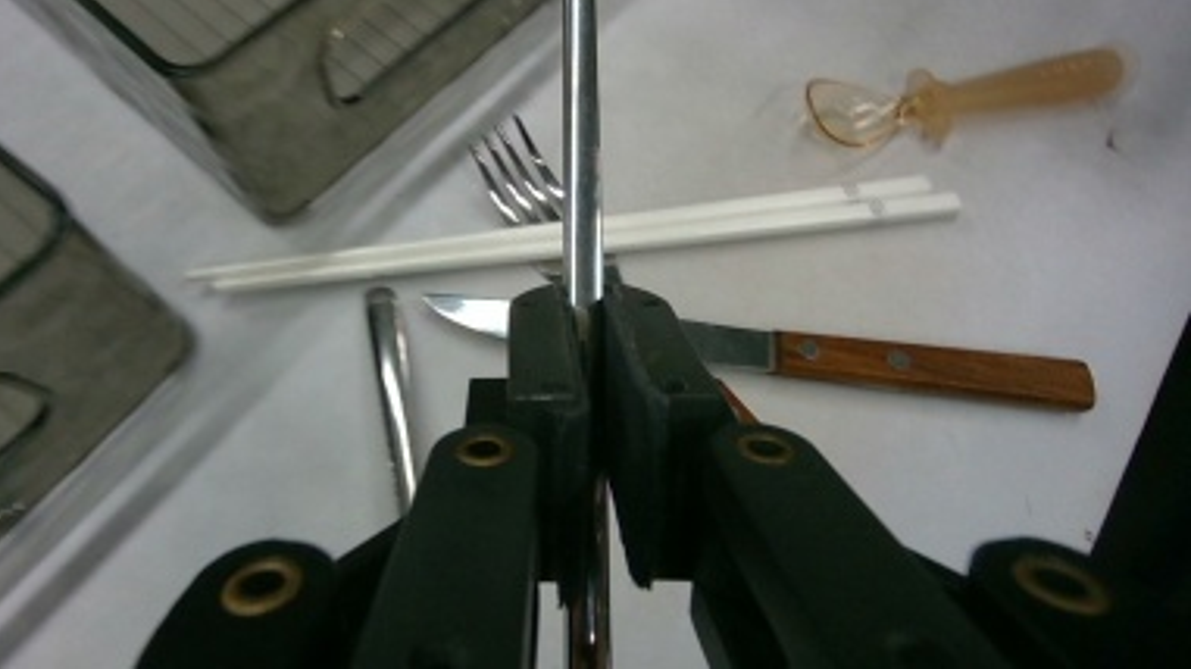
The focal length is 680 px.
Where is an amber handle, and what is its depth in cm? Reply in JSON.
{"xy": [1051, 382], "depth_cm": 20.4}
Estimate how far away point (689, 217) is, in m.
0.23
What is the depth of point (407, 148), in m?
0.24
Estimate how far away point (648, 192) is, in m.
0.23
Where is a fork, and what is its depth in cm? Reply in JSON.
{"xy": [526, 192], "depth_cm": 22.9}
